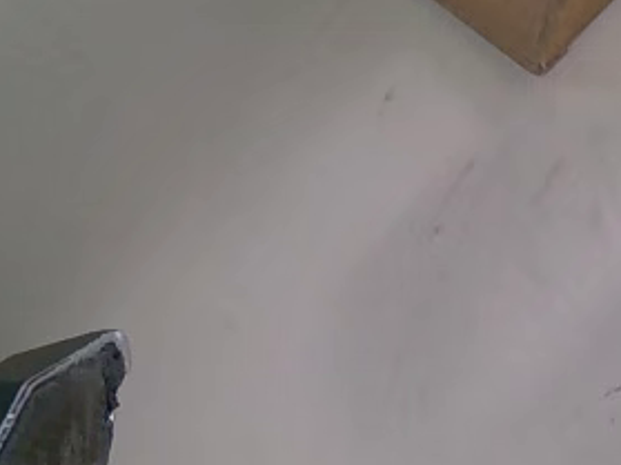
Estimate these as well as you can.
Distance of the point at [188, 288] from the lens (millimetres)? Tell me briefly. About 187 millimetres.
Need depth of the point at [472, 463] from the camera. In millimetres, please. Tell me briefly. Estimated at 144 millimetres.
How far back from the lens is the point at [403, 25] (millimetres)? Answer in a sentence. That's 184 millimetres.
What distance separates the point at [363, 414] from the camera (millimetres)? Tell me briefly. Maybe 157 millimetres.
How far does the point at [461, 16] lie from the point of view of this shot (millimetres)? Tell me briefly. Close to 180 millimetres.
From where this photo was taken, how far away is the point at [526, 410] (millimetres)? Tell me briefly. Approximately 143 millimetres.
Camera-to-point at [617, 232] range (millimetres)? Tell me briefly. 148 millimetres or so.
